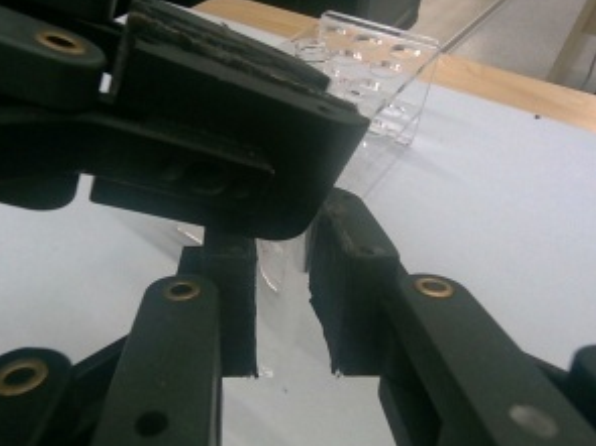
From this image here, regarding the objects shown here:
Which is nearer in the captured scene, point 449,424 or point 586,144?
point 449,424

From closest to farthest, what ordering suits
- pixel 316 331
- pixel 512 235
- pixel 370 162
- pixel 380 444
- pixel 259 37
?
pixel 380 444
pixel 316 331
pixel 512 235
pixel 370 162
pixel 259 37

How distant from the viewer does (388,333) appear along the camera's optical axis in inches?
3.53

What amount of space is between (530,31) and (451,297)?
2.457 meters

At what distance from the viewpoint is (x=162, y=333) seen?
68 millimetres

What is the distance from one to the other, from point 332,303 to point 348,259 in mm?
13

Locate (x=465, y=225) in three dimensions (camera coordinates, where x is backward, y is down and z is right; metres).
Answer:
(-0.266, 0.001, 0.096)

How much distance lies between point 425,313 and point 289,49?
0.718 feet

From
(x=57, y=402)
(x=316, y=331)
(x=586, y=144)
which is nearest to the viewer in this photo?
(x=57, y=402)

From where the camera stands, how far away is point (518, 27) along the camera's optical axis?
2152mm

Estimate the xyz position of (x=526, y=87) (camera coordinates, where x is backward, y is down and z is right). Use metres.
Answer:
(-0.418, -0.122, 0.203)

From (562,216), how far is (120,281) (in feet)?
0.841

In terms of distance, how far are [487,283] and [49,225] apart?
24.7 centimetres

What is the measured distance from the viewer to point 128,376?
0.194 feet

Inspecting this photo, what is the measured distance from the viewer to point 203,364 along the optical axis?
0.206 feet

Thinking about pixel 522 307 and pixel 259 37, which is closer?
pixel 522 307

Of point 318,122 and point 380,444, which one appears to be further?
point 380,444

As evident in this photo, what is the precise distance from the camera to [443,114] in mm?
346

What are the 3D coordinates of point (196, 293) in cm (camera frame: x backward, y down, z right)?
(-8.0, 1.3, -1.9)

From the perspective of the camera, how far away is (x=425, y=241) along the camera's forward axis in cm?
25.6

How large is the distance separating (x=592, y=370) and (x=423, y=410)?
2.6cm

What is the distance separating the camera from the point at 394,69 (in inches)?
9.66

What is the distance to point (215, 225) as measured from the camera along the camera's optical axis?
87mm
